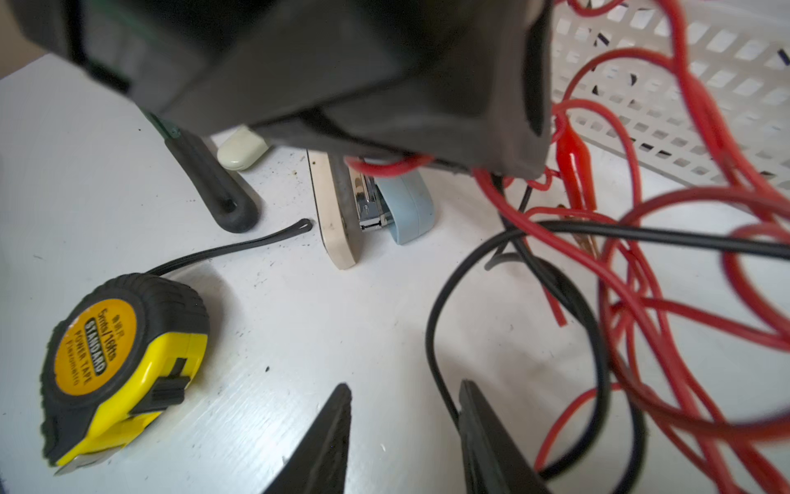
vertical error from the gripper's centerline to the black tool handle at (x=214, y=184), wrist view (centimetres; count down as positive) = -3
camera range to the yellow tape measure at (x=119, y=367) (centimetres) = 13
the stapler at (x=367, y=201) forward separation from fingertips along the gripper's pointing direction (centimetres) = 10
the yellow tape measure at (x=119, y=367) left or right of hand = left
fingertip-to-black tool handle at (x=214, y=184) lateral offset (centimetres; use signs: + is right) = -13
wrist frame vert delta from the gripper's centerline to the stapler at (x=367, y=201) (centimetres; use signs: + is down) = -3
